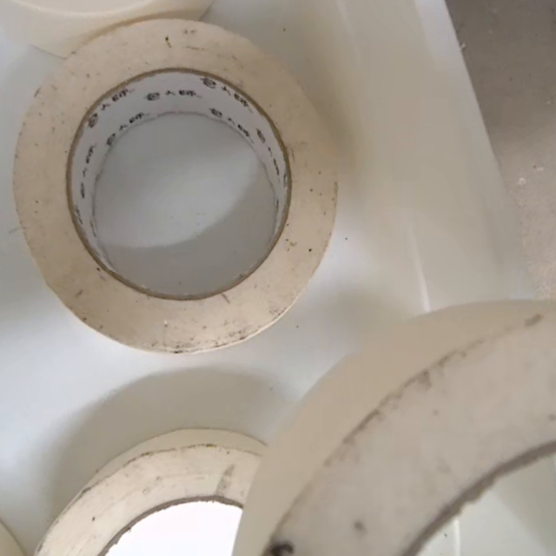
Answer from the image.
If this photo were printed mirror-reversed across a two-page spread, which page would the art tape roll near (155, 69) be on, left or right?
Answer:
Right.
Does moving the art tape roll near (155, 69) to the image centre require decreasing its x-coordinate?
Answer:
No.
